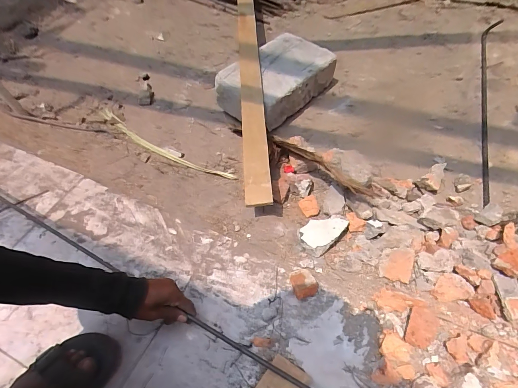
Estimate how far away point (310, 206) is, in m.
0.69
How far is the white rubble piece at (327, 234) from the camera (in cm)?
62.6
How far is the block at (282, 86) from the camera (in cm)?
88.2
